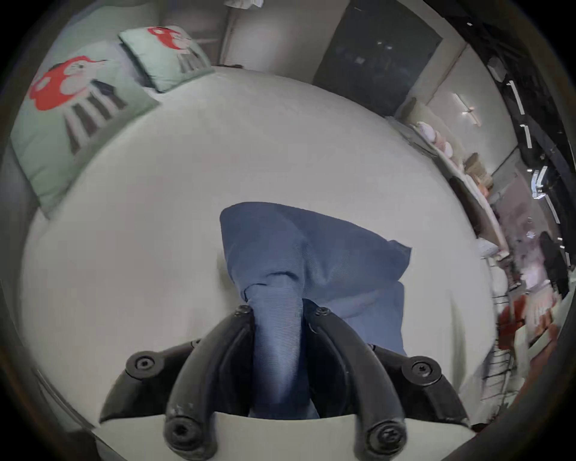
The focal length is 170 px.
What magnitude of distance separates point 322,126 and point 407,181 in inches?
12.07

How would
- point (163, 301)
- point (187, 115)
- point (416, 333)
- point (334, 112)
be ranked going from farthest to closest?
point (334, 112)
point (187, 115)
point (416, 333)
point (163, 301)

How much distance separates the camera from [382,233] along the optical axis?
27.1 cm

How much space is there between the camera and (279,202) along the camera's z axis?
23.9 centimetres

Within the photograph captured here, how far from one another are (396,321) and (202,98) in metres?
0.677

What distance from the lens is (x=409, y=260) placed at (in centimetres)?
25.2

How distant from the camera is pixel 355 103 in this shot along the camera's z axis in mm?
853

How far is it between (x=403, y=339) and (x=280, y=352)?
22.5 cm

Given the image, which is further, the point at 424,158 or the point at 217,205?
the point at 424,158

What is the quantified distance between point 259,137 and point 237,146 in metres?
0.062

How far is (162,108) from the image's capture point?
29.7cm

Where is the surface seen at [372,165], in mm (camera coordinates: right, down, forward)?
(220, -169, 392)

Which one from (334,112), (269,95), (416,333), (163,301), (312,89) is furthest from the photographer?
(312,89)

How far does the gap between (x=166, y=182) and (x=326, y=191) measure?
0.834 feet

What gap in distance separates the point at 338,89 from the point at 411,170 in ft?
7.627

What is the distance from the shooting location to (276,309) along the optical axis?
0.291ft

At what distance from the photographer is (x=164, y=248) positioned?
0.529 ft

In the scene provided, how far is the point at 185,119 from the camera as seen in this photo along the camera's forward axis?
28.9cm

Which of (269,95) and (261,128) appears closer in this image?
(261,128)

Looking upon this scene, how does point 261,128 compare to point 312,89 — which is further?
point 312,89

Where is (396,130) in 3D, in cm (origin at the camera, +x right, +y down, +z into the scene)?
(68.5, -63.6, 82.0)

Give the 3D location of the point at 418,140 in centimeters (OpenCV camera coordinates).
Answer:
(84.5, -58.8, 79.8)

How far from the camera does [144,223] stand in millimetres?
164
